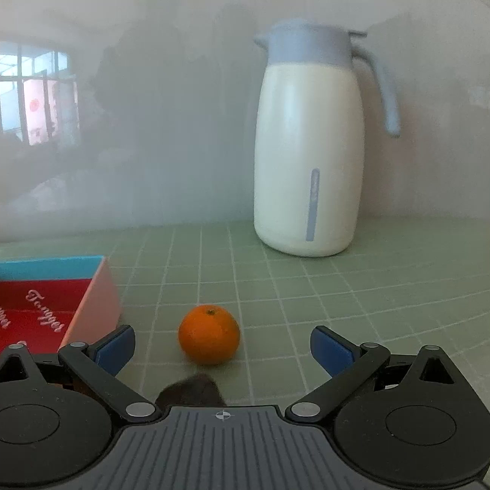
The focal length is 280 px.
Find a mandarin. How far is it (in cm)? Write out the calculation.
Pixel: (209, 335)
Endpoints: (178, 334), (240, 334)
Size in pixels = 240 - 178 = 62 px
True size ≈ 4.2 cm
Distance = focal length · true size / size in pixels = 280 · 4.2 / 62 = 19.0 cm
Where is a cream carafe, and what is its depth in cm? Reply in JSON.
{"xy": [310, 150], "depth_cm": 25.3}
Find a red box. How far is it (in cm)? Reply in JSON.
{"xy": [16, 313], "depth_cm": 22.8}
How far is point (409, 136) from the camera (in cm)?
35.0
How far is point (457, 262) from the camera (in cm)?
28.2
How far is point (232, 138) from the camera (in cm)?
36.3
